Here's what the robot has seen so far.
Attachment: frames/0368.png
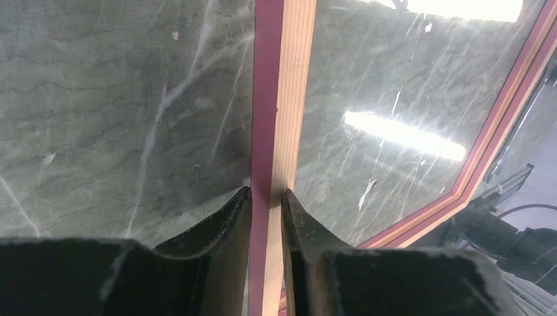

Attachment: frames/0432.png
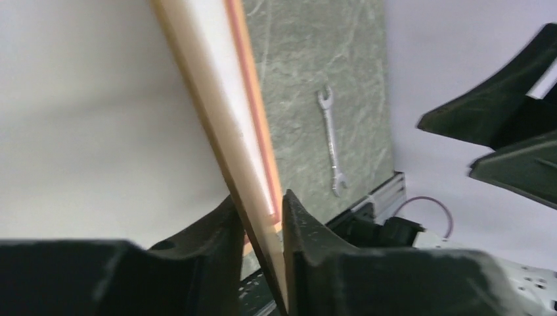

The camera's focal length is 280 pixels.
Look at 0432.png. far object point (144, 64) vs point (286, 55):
Point (286, 55).
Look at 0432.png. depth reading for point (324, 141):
0.55 m.
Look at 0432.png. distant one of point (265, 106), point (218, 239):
Point (265, 106).
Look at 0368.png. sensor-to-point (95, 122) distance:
0.10 m.
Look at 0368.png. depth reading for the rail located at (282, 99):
0.13 m.
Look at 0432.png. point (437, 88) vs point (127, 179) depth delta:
0.37 m.
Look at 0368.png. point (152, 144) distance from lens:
0.12 m.
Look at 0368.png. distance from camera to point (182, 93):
0.11 m.
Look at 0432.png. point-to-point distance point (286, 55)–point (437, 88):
0.44 m.
